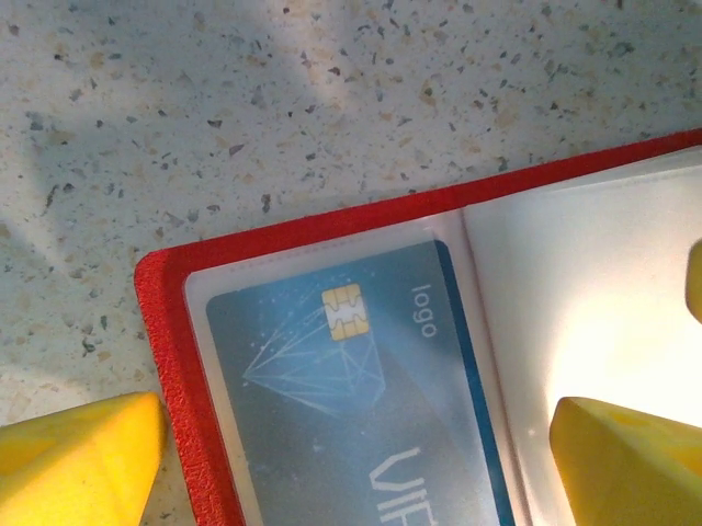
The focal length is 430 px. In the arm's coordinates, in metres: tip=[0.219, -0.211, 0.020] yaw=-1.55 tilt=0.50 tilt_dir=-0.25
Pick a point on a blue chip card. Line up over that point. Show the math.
Blue chip card: at (349, 369)
Going straight down, the gripper lands at: (356, 419)
Gap right in the picture ≈ -0.002 m
Gap up in the picture ≈ 0.011 m
Picture right, in the arm's axes = (cos(yaw), sin(yaw)) = (cos(-1.55), sin(-1.55)) = (0.021, -1.000)
Picture up, in the arm's axes = (-sin(yaw), cos(yaw)) = (1.000, 0.021)
Move = gap right × picture right + gap up × picture up = -0.002 × (0.021, -1.000) + 0.011 × (1.000, 0.021) = (0.011, 0.002) m
New position = tip + move = (0.219, -0.211) + (0.011, 0.002) = (0.230, -0.209) m
Distance to move = √(0.011² + 0.002²) = 0.011 m
Lined up already (within 0.02 m)? 0.011 < 0.02, so yes
